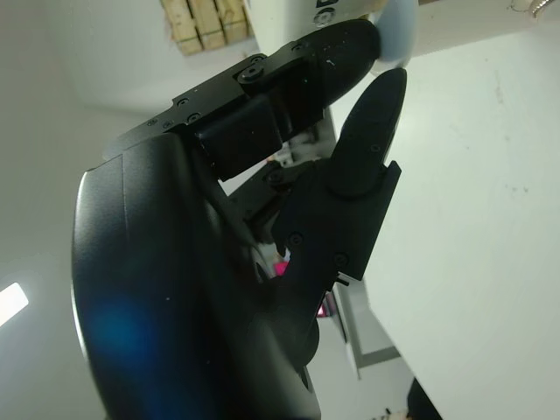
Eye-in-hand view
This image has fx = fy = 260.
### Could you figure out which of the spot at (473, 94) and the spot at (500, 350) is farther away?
spot at (500, 350)

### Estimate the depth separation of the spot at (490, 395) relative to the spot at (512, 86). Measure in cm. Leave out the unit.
14.6

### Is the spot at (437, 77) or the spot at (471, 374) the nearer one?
spot at (437, 77)

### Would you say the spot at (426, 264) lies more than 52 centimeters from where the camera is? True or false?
False.

